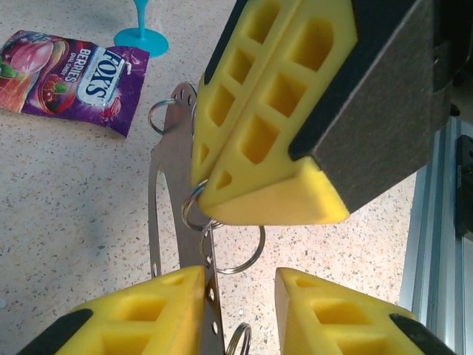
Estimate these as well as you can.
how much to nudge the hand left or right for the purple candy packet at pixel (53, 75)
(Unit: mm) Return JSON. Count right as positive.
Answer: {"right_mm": -197}
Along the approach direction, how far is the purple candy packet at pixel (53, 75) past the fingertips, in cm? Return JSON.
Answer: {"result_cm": 24.2}
